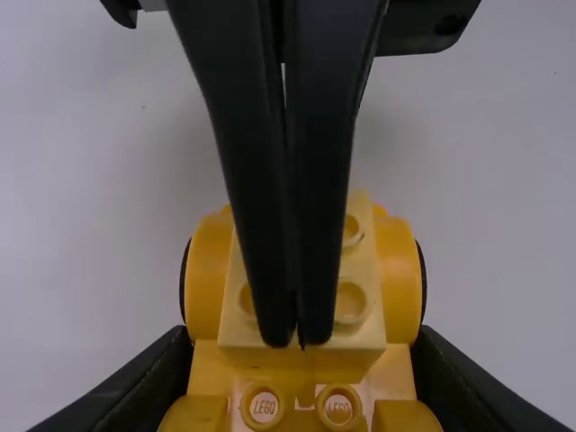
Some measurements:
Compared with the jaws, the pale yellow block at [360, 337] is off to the right.
